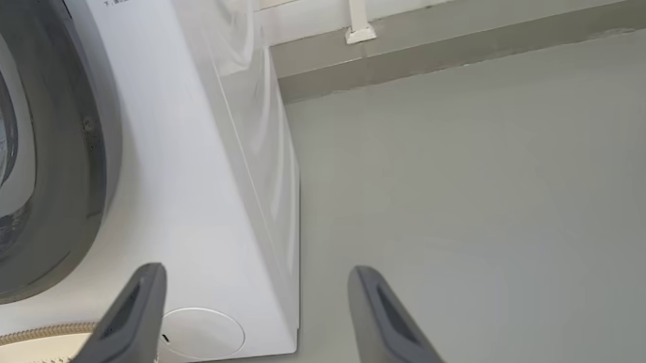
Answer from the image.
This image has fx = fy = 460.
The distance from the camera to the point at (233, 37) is 467mm.
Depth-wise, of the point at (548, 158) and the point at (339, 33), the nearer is the point at (548, 158).
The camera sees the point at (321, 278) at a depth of 652mm.
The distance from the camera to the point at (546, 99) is 917mm.
